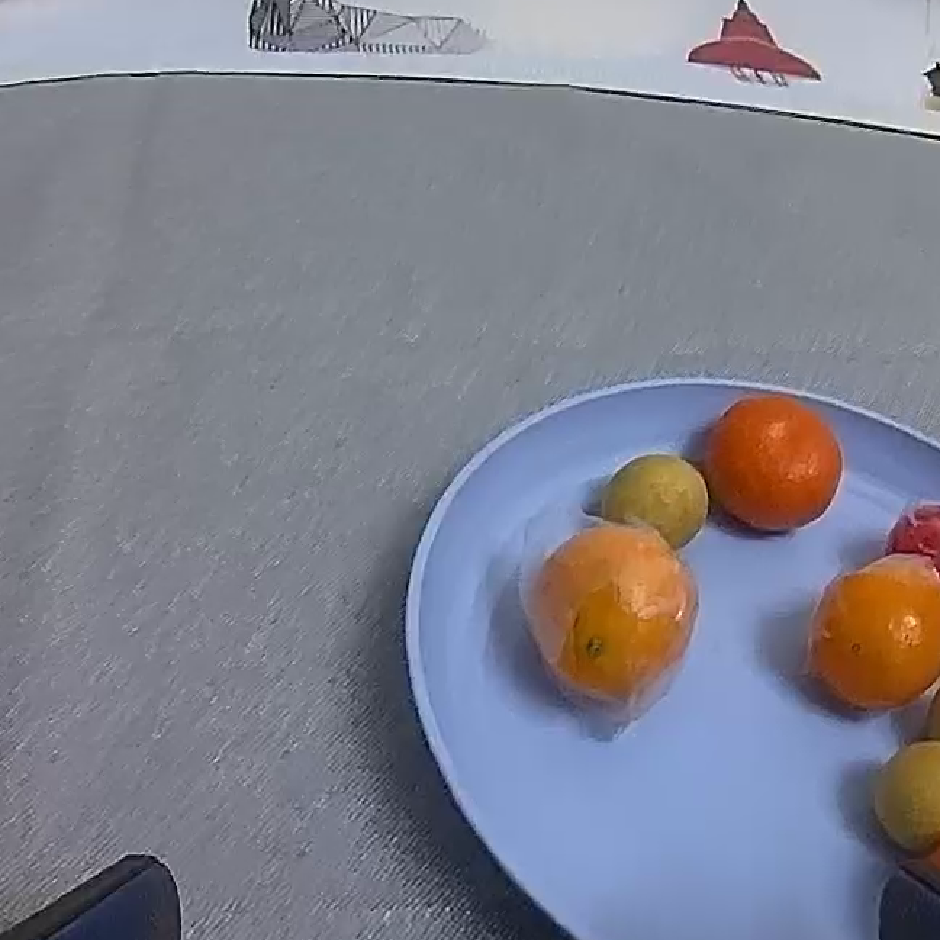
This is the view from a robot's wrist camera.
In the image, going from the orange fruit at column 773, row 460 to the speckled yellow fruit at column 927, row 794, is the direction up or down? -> down
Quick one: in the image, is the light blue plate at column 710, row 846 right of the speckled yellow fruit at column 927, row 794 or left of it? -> left
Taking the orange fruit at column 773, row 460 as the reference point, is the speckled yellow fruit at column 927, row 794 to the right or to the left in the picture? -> right
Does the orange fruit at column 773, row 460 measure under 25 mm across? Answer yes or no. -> no
